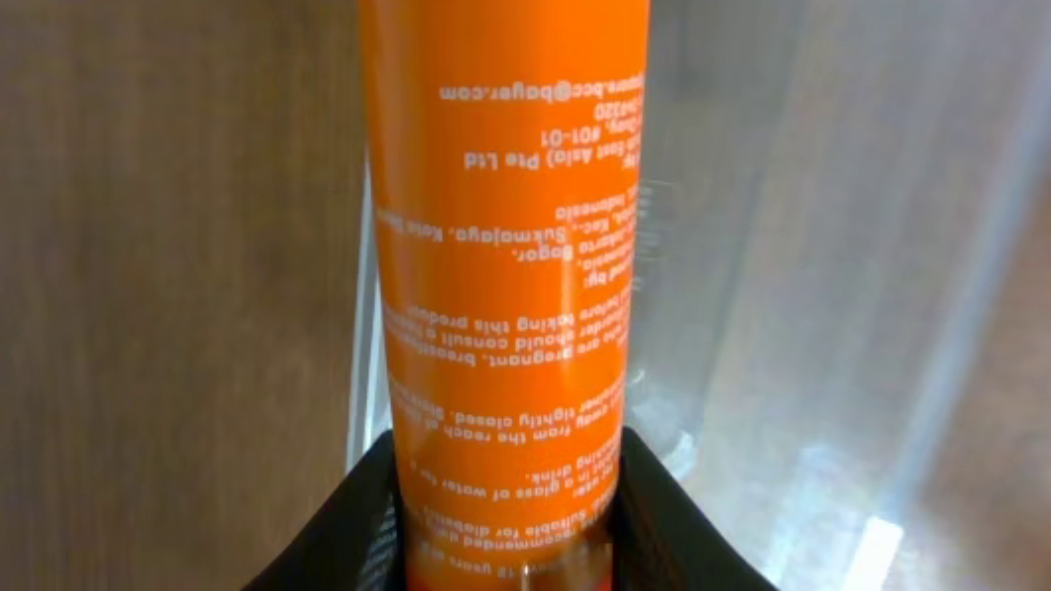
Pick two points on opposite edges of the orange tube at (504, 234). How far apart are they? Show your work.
Real span ≈ 2.7 cm
Edges: (377, 234), (633, 234)
Span in pixels = 633 − 377 = 256 px
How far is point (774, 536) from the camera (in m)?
0.277
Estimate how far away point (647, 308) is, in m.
0.247
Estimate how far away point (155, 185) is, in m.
0.234
